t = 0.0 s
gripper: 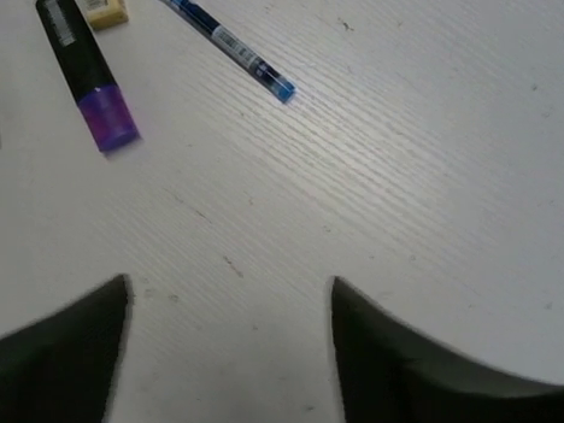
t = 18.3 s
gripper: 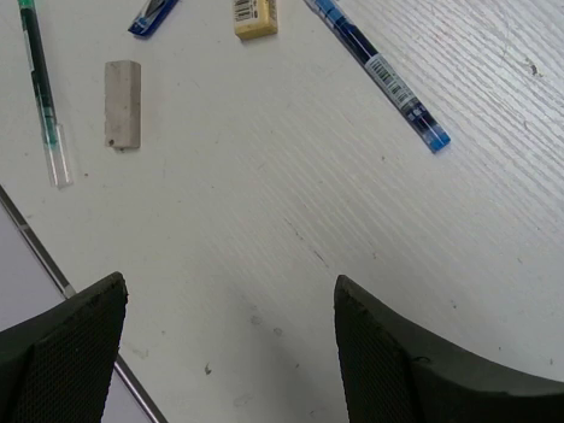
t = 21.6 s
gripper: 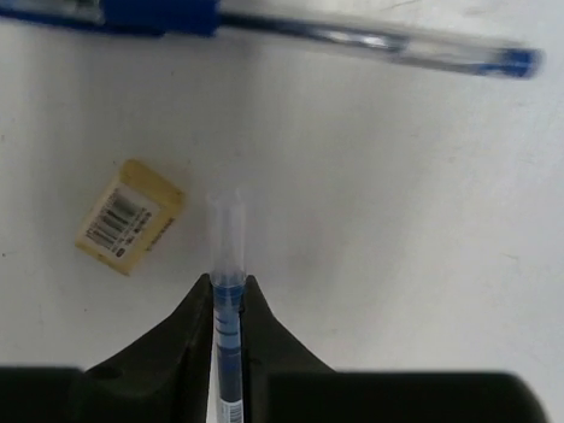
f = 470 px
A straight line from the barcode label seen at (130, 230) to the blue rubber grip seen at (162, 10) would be 6.5 centimetres long.
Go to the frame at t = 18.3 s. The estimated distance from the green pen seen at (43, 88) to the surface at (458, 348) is 33.1 centimetres.
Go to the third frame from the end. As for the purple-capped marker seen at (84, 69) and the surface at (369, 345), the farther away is the purple-capped marker seen at (84, 69).
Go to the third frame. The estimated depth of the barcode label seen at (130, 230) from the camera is 14.7 centimetres.
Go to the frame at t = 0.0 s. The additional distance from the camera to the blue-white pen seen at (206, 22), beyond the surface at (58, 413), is 19.0 centimetres.
